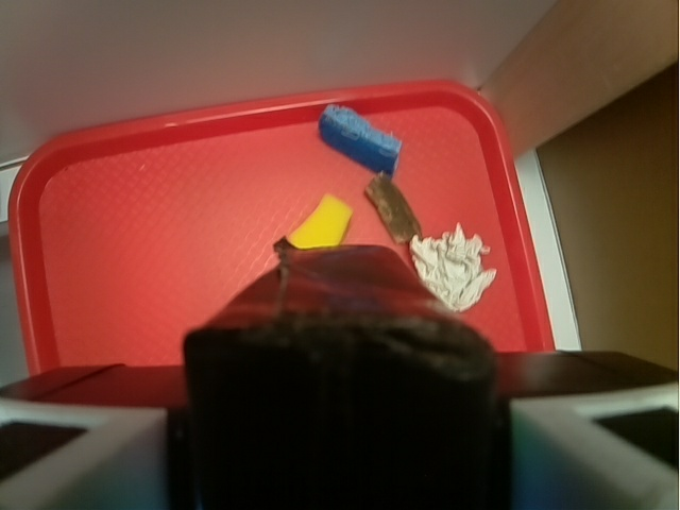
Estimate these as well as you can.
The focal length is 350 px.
| point column 289, row 185 camera depth (millimeters) | 300 |
| nearer of point column 480, row 150 and point column 274, row 38 | point column 274, row 38 |
| point column 294, row 66 camera distance (millimeters) | 261 |
| depth at point column 312, row 78 (millimeters) | 277 |
| d(point column 294, row 66, point column 272, row 97) (millimeters) | 38 |
| measured distance point column 289, row 185 to point column 274, row 38 (millimeters) | 111 |
| camera depth of point column 272, row 97 (millimeters) | 291 |
